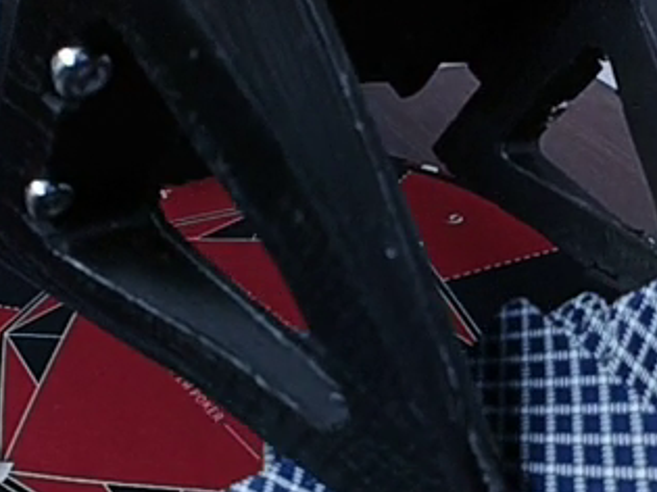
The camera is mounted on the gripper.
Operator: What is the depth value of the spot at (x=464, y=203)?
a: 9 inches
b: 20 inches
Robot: b: 20 inches
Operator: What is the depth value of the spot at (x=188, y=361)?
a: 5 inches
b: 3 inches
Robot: b: 3 inches
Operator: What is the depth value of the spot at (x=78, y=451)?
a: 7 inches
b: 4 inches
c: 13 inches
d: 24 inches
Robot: c: 13 inches
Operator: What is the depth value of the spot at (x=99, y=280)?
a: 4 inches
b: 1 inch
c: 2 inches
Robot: a: 4 inches
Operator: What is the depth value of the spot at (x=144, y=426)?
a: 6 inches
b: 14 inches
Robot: b: 14 inches
